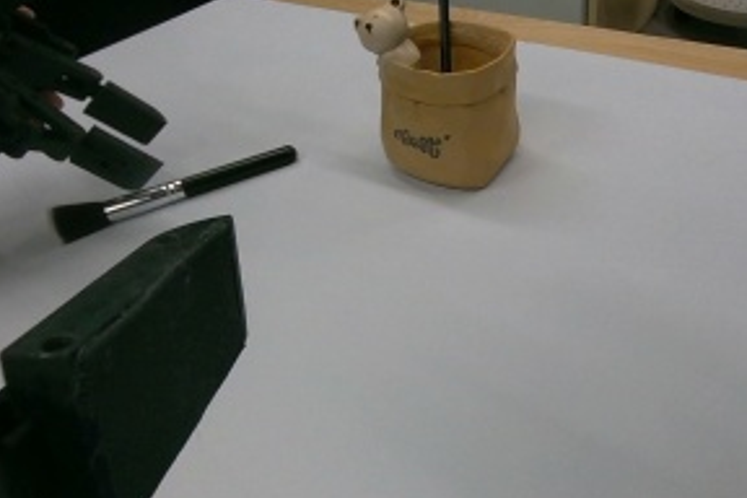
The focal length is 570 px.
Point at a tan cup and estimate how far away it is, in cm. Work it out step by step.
Pixel: (450, 130)
Endpoints: (382, 106), (514, 106)
Apparent size = 514 - 382 = 132 px
Physical size ≈ 7.5 cm
Distance = focal length * physical size / apparent size = 570 * 7.5 / 132 = 32.4 cm
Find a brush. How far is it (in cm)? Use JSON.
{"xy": [84, 219], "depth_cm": 33.3}
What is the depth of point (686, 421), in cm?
21.0
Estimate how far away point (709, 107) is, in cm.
38.0
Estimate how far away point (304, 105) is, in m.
0.440
